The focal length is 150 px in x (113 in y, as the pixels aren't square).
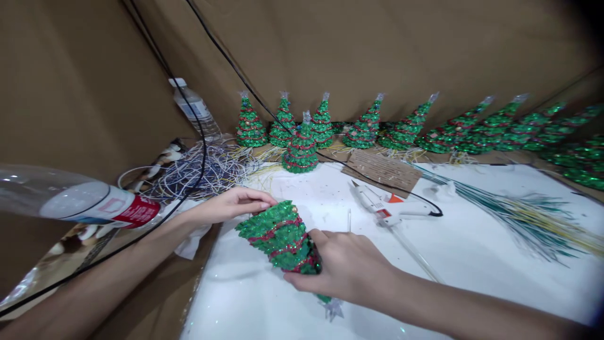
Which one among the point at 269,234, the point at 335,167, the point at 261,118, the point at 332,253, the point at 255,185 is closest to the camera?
the point at 332,253

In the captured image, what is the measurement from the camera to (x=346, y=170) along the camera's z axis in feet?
1.291

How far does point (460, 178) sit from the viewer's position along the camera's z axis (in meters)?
0.380

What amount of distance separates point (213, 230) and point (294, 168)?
23.6 cm

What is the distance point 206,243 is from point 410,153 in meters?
0.592

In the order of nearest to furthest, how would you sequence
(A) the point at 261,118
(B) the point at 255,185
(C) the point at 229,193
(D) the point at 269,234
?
(D) the point at 269,234 → (C) the point at 229,193 → (B) the point at 255,185 → (A) the point at 261,118

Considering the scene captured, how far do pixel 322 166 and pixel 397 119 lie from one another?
0.327 metres

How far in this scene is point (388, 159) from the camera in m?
0.405

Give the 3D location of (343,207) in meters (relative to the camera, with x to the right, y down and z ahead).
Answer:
(0.102, 0.107, 0.315)

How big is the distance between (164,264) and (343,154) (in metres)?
0.484

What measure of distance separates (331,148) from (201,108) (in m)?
0.403

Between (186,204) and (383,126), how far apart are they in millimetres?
662

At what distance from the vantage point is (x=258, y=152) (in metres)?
0.451

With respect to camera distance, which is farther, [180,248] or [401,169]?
[401,169]

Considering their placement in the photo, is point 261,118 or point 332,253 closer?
point 332,253

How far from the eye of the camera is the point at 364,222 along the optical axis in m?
0.288

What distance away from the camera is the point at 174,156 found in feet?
1.331

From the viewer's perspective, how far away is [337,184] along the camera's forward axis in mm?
365

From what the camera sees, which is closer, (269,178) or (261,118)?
(269,178)

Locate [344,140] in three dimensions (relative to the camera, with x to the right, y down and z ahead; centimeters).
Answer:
(16.1, -12.5, 49.0)

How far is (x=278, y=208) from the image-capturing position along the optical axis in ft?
0.702

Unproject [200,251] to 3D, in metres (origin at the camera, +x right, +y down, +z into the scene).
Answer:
(-0.155, 0.178, 0.242)

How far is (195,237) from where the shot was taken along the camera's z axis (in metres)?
0.238
